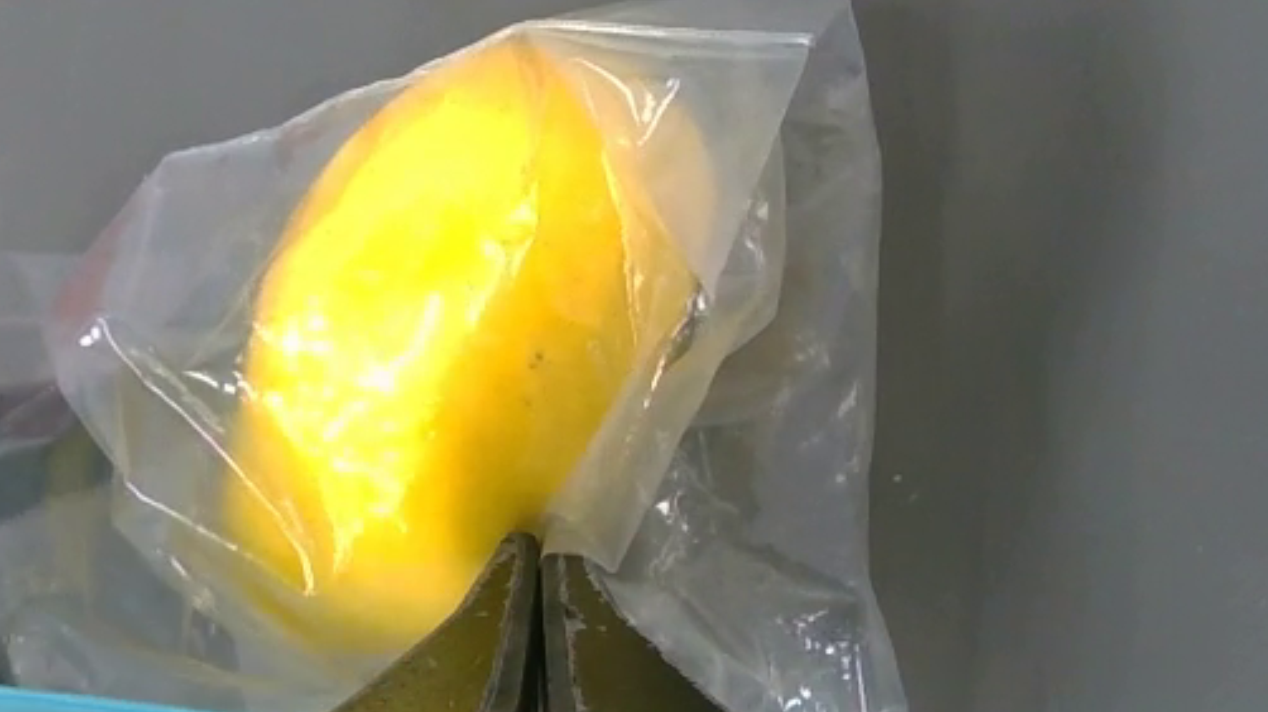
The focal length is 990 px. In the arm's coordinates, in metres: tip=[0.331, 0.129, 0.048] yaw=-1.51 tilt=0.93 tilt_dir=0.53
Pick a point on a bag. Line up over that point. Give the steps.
Bag: pixel (769, 488)
Spot straight below the gripper: (639, 520)
Error right in the picture ≈ 0.027 m
Error up in the picture ≈ 0.008 m
Picture right, in the arm's axes = (cos(yaw), sin(yaw)) = (cos(-1.51), sin(-1.51)) = (0.061, -0.998)
Picture up, in the arm's axes = (-sin(yaw), cos(yaw)) = (0.998, 0.061)
Move = error right × picture right + error up × picture up = 0.027 × (0.061, -0.998) + 0.008 × (0.998, 0.061) = (0.010, -0.026) m
New position = tip + move = (0.331, 0.129) + (0.010, -0.026) = (0.341, 0.103) m
Distance to move = √(0.010² + (-0.026)²) = 0.028 m
Lined up before the move (within 0.02 m)? 0.028 ≥ 0.02, so no
